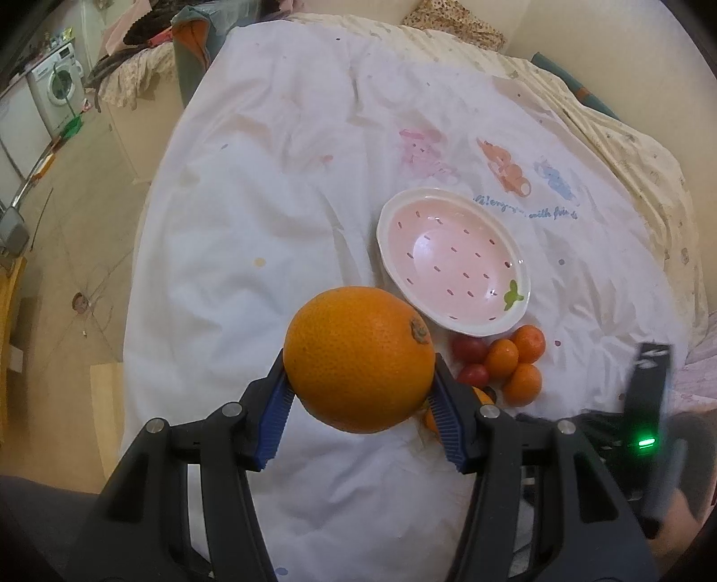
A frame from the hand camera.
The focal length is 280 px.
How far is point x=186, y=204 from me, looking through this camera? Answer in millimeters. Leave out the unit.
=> 251
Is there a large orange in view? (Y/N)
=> Y
